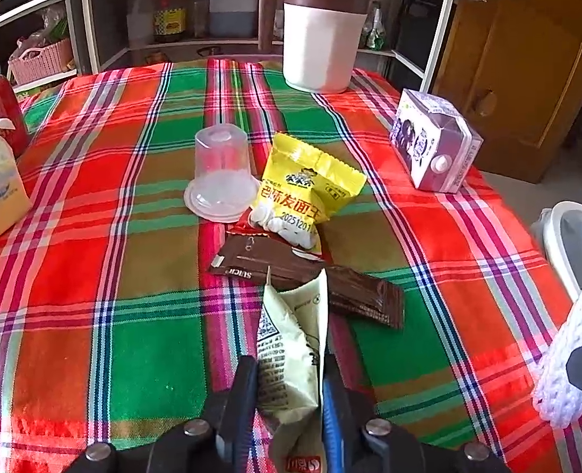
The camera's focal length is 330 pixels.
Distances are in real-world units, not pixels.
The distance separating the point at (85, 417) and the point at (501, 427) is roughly 7.1 inches.
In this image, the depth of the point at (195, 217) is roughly 7.0 inches.
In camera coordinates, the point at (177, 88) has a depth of 12.2 inches.
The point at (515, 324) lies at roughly 5.9 inches from the camera.
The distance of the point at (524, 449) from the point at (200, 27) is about 50.9 inches.
